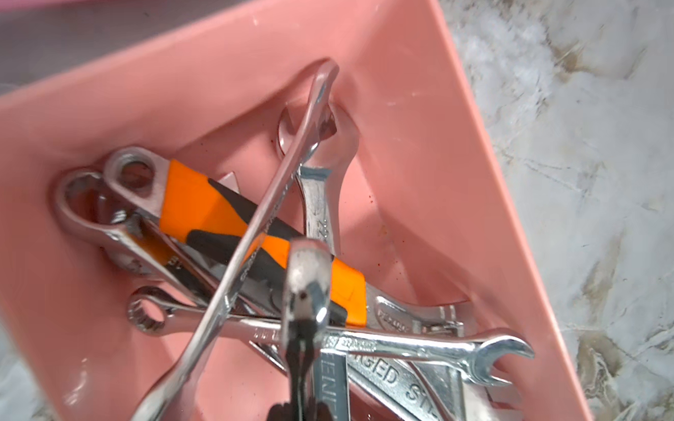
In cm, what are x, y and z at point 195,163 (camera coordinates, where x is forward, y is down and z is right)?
(16.6, -2.1, -7.1)

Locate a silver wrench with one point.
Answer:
(309,279)

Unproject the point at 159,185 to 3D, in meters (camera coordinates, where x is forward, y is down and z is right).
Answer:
(0.128, -0.009, -0.070)

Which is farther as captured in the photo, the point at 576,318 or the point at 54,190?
the point at 576,318

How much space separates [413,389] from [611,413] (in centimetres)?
21.3

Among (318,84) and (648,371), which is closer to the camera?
(318,84)

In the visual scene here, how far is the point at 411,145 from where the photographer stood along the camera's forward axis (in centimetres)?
15.2

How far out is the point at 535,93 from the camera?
0.246 metres

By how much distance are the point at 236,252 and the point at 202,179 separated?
0.034m

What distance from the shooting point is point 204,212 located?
12.9 centimetres

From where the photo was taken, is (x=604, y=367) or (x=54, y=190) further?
(x=604, y=367)

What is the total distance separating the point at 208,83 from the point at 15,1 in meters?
0.086

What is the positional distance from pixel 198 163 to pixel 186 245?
0.054 meters

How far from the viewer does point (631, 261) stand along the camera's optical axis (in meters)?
0.274

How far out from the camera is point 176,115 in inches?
5.07

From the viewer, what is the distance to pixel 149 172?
131mm

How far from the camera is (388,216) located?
194 mm

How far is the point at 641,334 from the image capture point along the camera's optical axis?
0.907 ft
